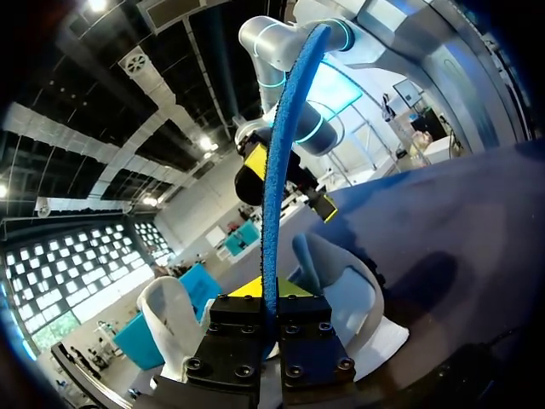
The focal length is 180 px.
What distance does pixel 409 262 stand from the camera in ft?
0.500

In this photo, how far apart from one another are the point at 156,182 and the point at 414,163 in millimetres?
8407

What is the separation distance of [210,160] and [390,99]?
6.555 meters

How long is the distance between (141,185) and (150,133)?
106.60 inches

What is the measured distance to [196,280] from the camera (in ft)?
1.761

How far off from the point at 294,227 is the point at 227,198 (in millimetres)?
6331

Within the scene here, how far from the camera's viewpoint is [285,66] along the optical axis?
1.084 ft

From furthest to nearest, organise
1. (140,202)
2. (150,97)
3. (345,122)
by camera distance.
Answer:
1. (140,202)
2. (150,97)
3. (345,122)

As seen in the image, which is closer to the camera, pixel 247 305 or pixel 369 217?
pixel 247 305

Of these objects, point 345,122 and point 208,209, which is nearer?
point 345,122

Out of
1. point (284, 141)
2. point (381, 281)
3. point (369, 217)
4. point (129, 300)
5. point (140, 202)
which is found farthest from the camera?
point (140, 202)

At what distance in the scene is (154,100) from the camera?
3.780m

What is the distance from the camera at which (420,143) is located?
59.70 inches

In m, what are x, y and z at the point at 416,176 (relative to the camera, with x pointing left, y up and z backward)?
(-0.302, 0.066, -0.280)

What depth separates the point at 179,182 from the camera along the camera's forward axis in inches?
272.40

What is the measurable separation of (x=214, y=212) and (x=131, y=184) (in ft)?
12.670

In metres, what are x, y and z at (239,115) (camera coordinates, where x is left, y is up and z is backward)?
(1.247, 3.684, -6.375)

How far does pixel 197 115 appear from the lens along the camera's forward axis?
5526 millimetres

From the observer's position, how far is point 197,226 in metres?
6.900

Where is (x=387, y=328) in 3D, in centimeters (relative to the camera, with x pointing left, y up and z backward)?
(-9.0, -9.2, -9.4)

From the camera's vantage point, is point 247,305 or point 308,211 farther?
point 308,211

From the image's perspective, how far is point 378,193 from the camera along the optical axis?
0.378 m

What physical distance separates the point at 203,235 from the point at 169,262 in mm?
2146
